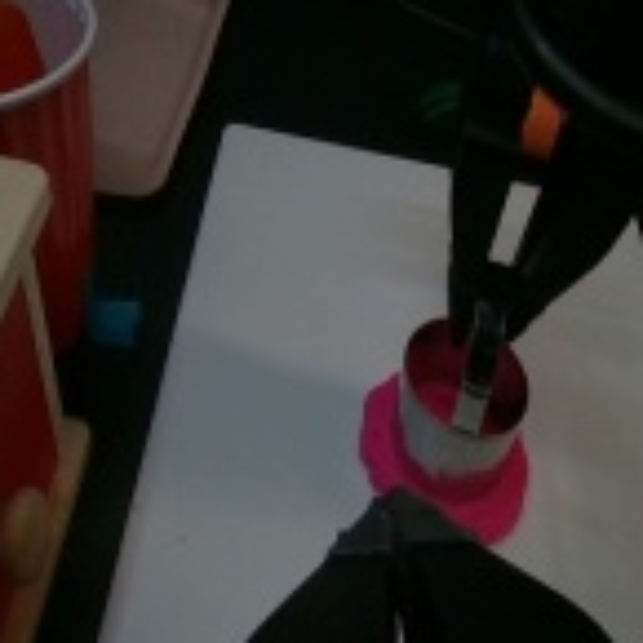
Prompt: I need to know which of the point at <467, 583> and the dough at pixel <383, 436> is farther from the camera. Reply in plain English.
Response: Of the point at <467, 583> and the dough at pixel <383, 436>, the one farther from the camera is the dough at pixel <383, 436>.

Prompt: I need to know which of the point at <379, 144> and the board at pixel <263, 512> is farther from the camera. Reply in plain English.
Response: Of the point at <379, 144> and the board at pixel <263, 512>, the one farther from the camera is the point at <379, 144>.

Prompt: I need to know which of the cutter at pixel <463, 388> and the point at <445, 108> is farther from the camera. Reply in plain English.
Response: Of the cutter at pixel <463, 388> and the point at <445, 108>, the one farther from the camera is the point at <445, 108>.

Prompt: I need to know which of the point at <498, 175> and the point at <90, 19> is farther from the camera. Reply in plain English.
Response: Of the point at <498, 175> and the point at <90, 19>, the one farther from the camera is the point at <90, 19>.

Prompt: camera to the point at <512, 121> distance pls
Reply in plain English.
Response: From where the picture was taken, the point at <512, 121> is about 0.23 m away.

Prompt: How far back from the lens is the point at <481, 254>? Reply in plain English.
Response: The point at <481, 254> lies at roughly 0.25 m from the camera.

